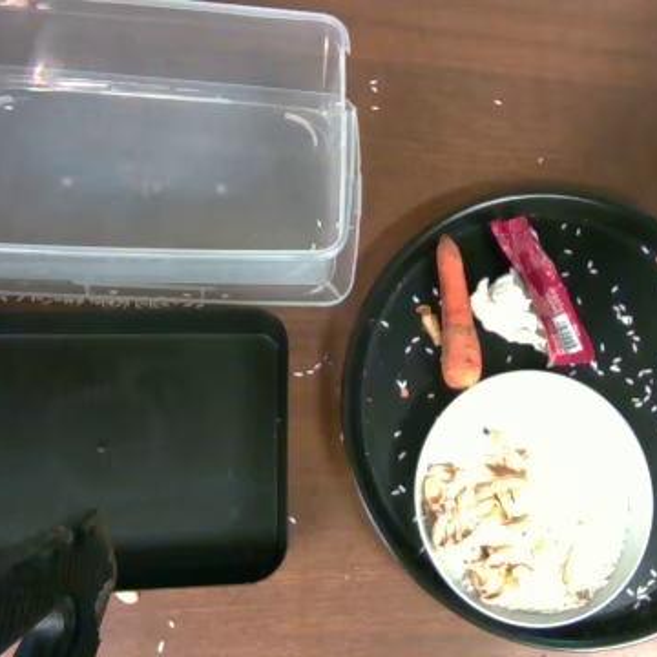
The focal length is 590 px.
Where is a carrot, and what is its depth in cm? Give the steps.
Pixel: (462, 344)
Opposite edges: (455, 242), (463, 386)
Span in the image = √((463 - 455)² + (386 - 242)²) = 144 px
Physical span ≈ 11.9 cm
Depth = focal length × physical span / span in the image = 590 × 11.9 / 144 = 48.8 cm
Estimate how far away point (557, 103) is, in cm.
55.9
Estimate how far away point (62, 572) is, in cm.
8.2
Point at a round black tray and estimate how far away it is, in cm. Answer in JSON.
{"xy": [604, 238], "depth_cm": 52.5}
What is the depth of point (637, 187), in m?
0.551
